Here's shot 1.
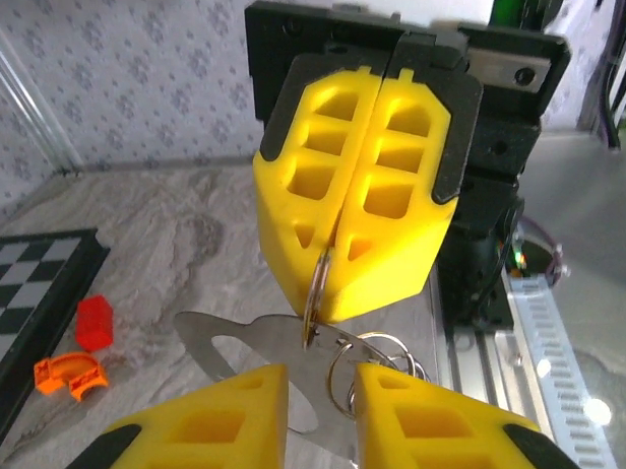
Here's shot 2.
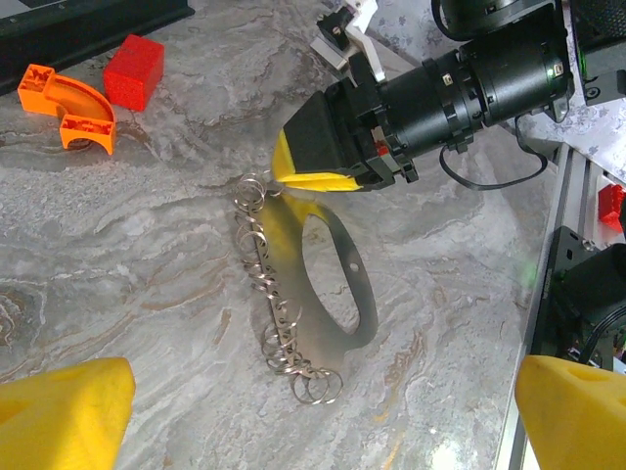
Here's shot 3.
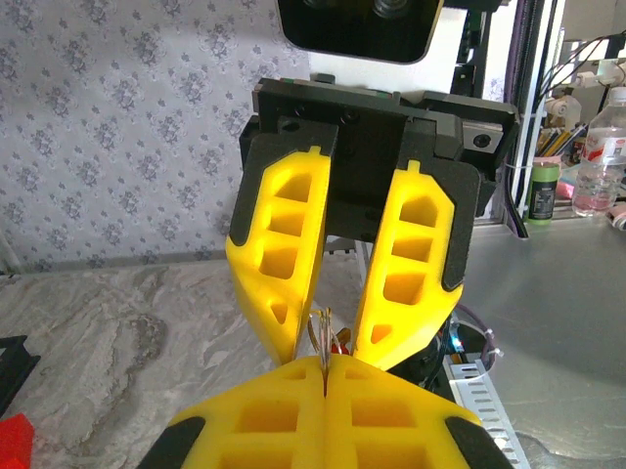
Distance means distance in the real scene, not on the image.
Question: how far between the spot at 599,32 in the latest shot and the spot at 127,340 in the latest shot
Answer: Approx. 33.4 inches

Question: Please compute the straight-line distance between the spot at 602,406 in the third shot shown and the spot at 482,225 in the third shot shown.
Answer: Approx. 15.1 inches

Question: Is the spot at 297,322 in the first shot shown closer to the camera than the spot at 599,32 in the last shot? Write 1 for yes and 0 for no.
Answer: 1

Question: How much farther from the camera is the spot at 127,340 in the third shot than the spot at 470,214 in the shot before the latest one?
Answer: 6.0 inches

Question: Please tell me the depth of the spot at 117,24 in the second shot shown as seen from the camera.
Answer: Approx. 13.5 inches

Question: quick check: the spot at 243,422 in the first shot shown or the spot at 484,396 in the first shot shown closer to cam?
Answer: The spot at 243,422 in the first shot shown

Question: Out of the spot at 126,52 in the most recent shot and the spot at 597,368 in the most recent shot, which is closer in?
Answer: The spot at 597,368 in the most recent shot

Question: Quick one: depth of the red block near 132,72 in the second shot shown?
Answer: Approx. 11.8 inches

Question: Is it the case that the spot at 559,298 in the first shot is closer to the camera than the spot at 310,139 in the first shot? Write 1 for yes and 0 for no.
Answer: 0

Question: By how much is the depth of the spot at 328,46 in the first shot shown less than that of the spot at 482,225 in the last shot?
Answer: 23.9 inches

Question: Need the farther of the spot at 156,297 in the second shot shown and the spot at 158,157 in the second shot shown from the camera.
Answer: The spot at 158,157 in the second shot shown

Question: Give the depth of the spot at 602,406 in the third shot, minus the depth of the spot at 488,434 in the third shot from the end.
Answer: 13.3 inches

